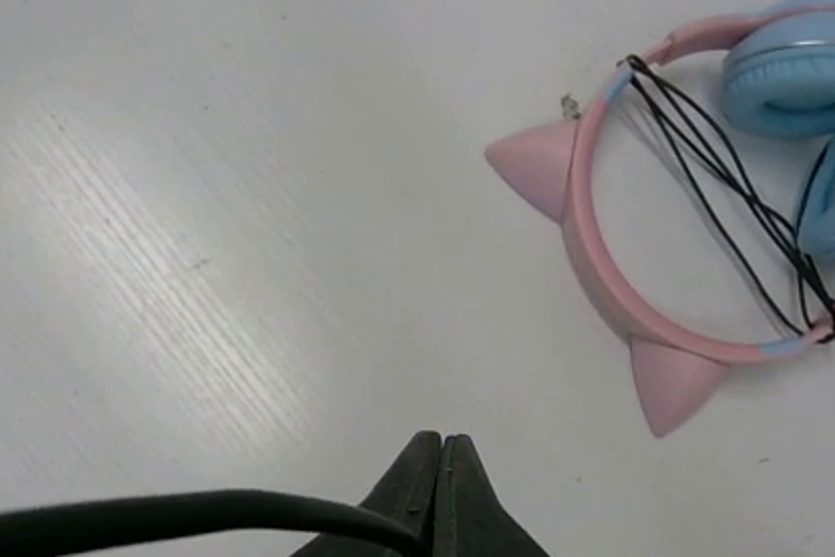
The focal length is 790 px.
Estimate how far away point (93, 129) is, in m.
0.361
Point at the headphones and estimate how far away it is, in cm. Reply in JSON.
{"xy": [809, 65], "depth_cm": 38.1}
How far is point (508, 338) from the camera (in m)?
0.390
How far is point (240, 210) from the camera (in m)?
0.370
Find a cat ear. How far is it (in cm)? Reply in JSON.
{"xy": [532, 159], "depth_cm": 39.6}
